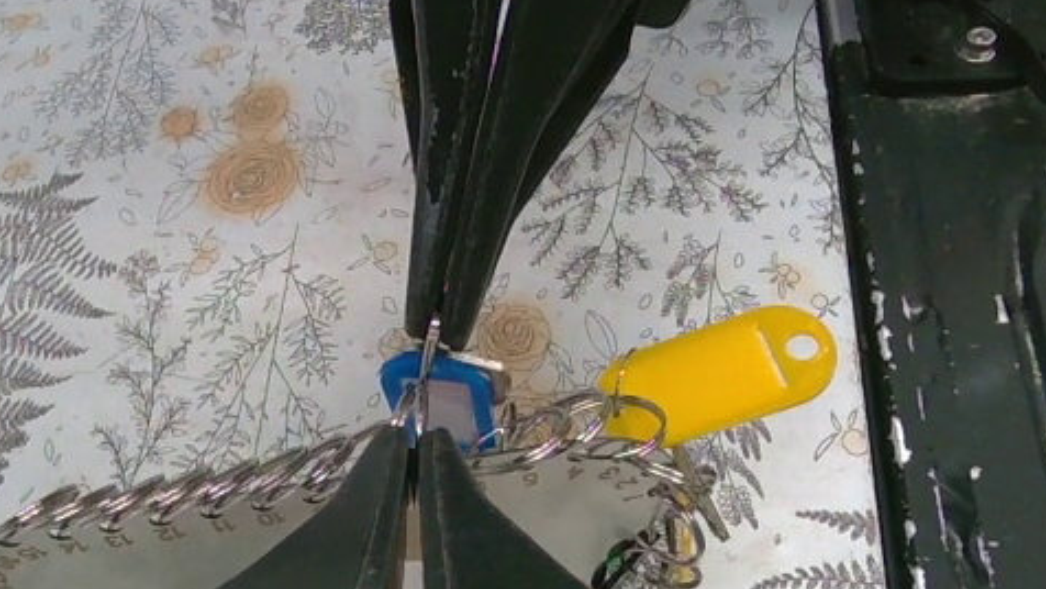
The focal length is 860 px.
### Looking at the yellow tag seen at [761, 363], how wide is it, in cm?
2.0 cm

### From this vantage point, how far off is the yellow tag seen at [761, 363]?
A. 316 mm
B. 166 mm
B

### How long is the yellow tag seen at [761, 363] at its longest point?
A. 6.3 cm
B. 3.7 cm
B

